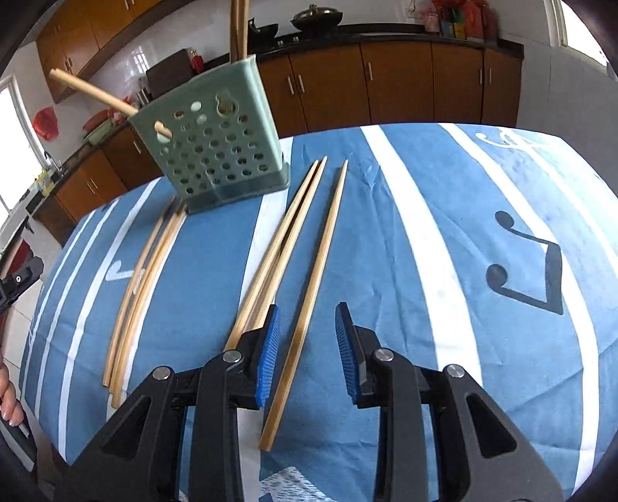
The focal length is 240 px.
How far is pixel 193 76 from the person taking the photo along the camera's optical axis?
4.318 ft

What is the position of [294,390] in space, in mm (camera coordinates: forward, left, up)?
(125, 9, -83)

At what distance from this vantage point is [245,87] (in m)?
0.16

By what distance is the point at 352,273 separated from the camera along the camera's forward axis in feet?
0.56

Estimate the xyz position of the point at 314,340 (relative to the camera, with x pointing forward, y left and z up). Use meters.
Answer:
(0.144, -0.004, -0.056)

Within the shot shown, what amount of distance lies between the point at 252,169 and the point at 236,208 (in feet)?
0.16

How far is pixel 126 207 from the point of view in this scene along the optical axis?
35.1cm

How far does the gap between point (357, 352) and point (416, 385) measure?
0.03 m

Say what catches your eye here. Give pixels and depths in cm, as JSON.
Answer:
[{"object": "pale green plastic utensil holder", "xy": [216, 142], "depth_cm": 20.3}, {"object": "single chopstick", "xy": [313, 293], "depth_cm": 16.2}]

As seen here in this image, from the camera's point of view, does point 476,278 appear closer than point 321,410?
No

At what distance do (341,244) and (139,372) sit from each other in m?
0.21

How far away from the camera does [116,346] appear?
0.16m

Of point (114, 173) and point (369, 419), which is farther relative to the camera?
point (114, 173)

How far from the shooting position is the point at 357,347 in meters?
0.08

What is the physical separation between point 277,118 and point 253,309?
136.1cm

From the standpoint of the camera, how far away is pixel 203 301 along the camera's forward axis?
18.1 cm

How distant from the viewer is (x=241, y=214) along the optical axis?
0.24m

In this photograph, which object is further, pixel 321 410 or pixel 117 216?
pixel 117 216
